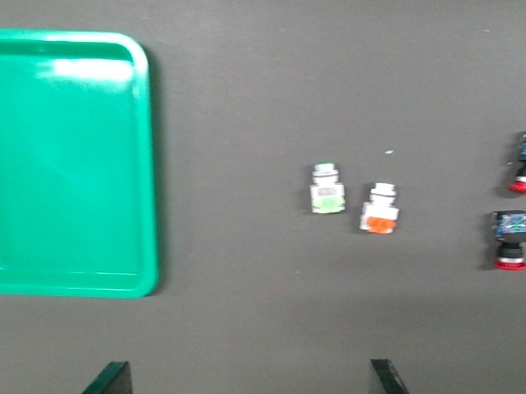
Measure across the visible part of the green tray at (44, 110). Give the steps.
True size ≈ 33.2 cm
Opposite edges: (47, 30), (47, 294)
Apparent size = 294 - 30 = 264 px
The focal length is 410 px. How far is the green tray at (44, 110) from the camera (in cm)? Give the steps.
Depth = focal length * true size / apparent size = 410 * 33.2 / 264 = 51.6 cm
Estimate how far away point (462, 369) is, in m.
0.59
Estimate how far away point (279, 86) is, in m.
0.50
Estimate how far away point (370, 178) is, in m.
0.53
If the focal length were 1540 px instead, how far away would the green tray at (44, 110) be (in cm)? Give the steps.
Depth = focal length * true size / apparent size = 1540 * 33.2 / 264 = 193.7 cm
